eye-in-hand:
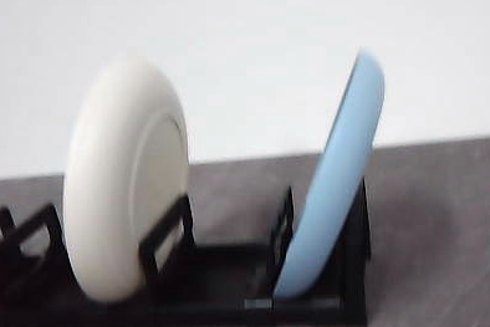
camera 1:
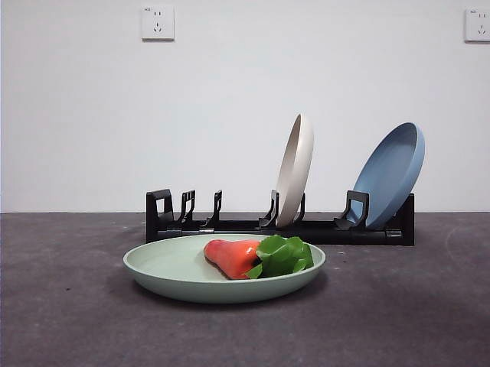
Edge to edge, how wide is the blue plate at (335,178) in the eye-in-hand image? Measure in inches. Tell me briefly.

About 1.2in, judging by the image.

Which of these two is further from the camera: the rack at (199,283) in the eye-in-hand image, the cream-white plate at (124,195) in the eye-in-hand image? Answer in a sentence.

The rack is the more distant one.

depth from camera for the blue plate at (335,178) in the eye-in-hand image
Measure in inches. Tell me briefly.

Looks like 13.4in.

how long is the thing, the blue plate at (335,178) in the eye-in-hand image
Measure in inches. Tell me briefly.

Looks like 6.7in.

